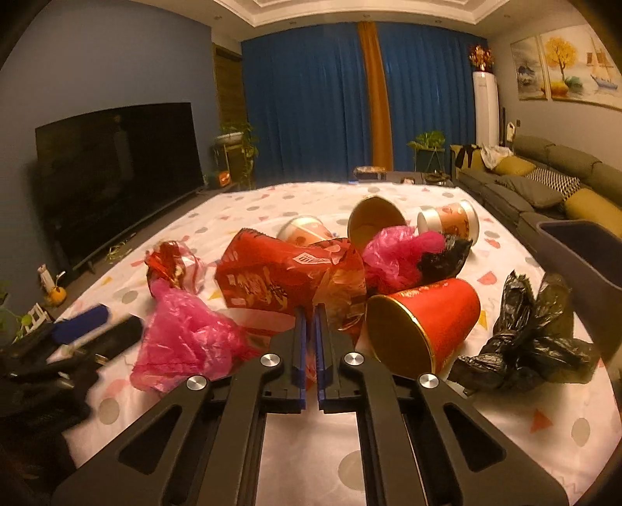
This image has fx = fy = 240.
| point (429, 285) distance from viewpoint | 178 millimeters |
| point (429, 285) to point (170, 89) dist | 2483 millimeters |
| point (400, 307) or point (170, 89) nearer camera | Point (400, 307) |
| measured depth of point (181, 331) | 149 millimeters |
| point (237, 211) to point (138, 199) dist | 1303 millimeters |
